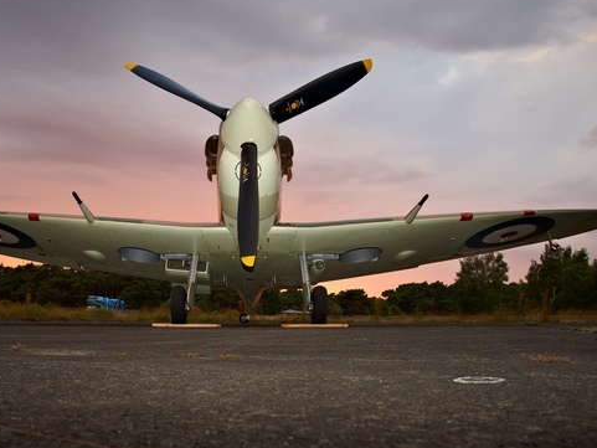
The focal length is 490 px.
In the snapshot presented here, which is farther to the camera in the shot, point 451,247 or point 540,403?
point 451,247

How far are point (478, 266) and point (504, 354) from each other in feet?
236

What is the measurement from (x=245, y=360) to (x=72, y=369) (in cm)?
135

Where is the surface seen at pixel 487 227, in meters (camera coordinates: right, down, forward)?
(4.51, 0.11, 12.13)

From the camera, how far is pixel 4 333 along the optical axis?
295 inches

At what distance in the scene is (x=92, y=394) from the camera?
2243 millimetres

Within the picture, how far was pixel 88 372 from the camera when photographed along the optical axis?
2.96 meters

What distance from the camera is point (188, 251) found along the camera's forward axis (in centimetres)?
1177

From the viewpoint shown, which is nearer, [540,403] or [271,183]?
[540,403]

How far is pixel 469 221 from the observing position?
1153 cm

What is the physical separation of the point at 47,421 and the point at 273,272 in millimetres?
11581

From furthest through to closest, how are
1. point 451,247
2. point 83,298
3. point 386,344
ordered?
1. point 83,298
2. point 451,247
3. point 386,344

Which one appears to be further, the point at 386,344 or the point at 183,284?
the point at 183,284

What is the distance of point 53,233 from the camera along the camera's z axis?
11.2 meters

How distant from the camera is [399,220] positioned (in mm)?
11073

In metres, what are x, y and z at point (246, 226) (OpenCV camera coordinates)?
(-1.06, 0.06, 9.76)

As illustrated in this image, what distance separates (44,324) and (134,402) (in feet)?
39.1

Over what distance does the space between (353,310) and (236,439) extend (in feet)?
239

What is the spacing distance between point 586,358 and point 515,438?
10.6ft

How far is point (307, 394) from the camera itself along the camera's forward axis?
2348mm

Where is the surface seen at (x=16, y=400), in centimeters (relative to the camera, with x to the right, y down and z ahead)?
(-127, 80, 206)

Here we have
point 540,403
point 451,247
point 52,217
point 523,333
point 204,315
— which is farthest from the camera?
point 204,315

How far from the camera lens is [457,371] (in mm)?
3283
